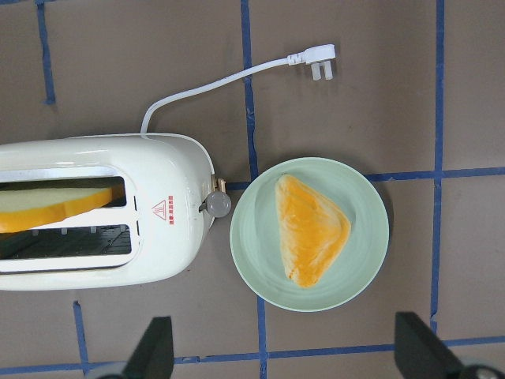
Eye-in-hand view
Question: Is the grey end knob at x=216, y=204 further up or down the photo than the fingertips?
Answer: up

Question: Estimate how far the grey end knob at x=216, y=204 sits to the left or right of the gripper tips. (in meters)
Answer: 0.047 m to the left

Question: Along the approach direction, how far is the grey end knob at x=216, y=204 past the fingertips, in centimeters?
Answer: 17.9 cm

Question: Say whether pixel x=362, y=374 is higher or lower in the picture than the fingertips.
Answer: lower

